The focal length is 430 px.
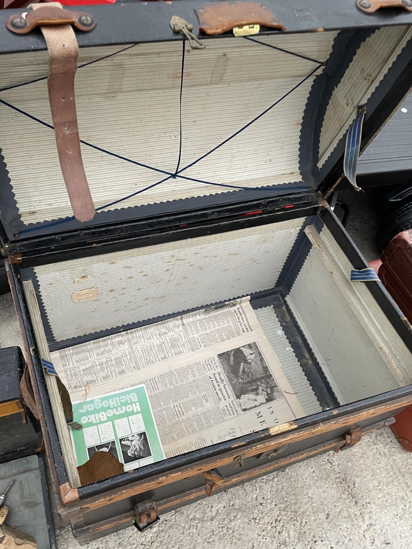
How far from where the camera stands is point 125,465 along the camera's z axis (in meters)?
1.13

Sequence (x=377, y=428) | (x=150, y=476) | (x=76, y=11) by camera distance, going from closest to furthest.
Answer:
(x=76, y=11), (x=150, y=476), (x=377, y=428)

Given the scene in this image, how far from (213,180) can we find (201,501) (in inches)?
36.7

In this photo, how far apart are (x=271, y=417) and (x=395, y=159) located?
0.96 m

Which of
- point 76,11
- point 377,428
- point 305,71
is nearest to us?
point 76,11

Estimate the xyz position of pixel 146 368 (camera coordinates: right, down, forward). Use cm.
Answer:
(-18, 29, 129)

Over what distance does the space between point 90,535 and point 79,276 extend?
2.06 feet

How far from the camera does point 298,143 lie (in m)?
1.12

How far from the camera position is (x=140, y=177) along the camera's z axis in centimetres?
102

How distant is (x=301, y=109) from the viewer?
1060 mm

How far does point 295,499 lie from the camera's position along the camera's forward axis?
1283mm

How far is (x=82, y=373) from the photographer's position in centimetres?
125

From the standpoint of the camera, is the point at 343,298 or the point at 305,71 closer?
the point at 305,71

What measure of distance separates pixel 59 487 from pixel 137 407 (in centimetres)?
49

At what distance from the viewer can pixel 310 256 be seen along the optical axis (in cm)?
131

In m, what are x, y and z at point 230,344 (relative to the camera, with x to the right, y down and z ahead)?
(0.08, 0.22, 1.36)

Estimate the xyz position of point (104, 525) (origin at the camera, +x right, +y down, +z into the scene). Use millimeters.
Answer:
(-224, 553, 927)

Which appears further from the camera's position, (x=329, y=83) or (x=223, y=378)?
(x=223, y=378)

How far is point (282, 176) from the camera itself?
45.2 inches

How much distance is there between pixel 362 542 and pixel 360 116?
1176 millimetres

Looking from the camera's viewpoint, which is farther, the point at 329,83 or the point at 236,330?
the point at 236,330

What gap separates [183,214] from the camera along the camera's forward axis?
1.09 metres

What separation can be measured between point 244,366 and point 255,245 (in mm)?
381
